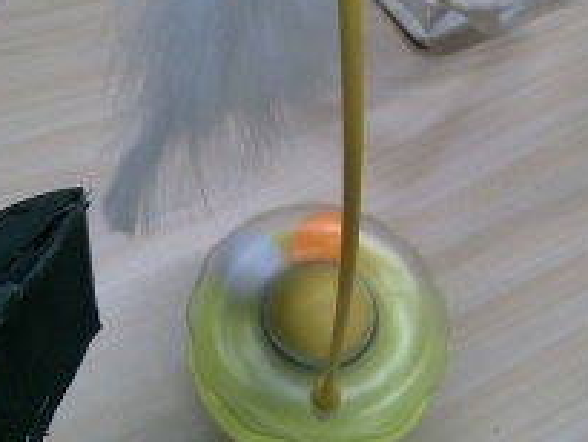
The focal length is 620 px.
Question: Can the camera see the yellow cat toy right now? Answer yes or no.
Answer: yes

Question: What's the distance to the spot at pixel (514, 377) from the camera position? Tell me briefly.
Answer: Approximately 10.3 inches.

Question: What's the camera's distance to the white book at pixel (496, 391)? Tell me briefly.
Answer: I can't see the white book here.

